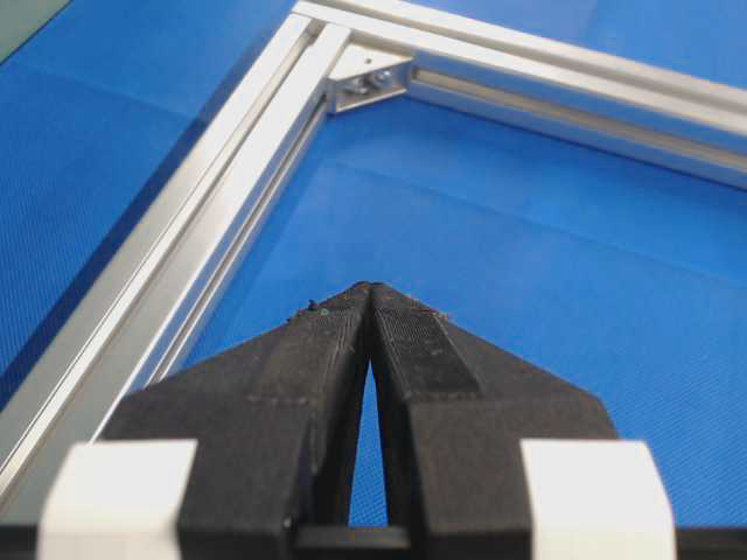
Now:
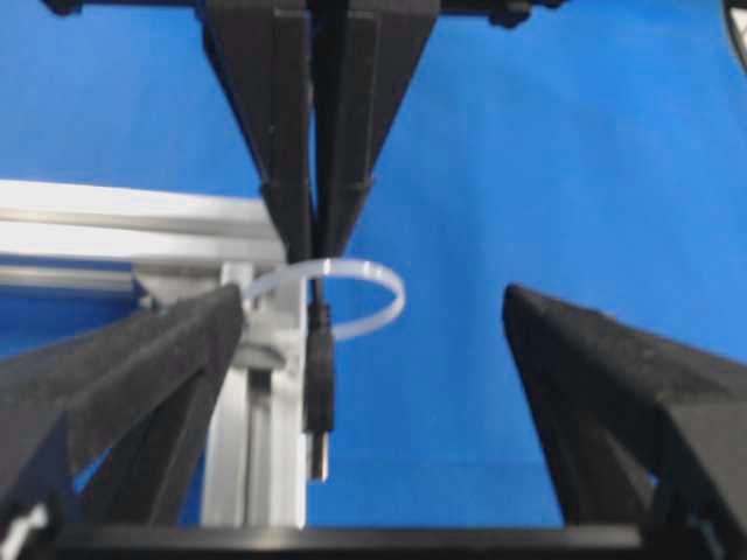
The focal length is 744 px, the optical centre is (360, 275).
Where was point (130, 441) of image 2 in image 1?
on the gripper
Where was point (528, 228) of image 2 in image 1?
out of view
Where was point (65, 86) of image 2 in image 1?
[688, 31]
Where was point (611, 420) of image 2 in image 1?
on the gripper
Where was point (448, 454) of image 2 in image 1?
out of view
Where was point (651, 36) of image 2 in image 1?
out of view
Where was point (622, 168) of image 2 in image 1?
out of view
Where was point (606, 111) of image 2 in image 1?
out of view
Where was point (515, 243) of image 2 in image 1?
out of view
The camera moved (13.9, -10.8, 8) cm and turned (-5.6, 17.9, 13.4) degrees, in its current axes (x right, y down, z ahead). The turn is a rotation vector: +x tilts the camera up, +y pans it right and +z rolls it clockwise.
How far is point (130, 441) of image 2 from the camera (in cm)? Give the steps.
Same point in image 1: it moves with the camera, so can't triangulate
Depth ≈ 12.3 cm
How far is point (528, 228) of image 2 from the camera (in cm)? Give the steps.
Same point in image 1: out of view, so can't triangulate
Depth ≈ 33.3 cm
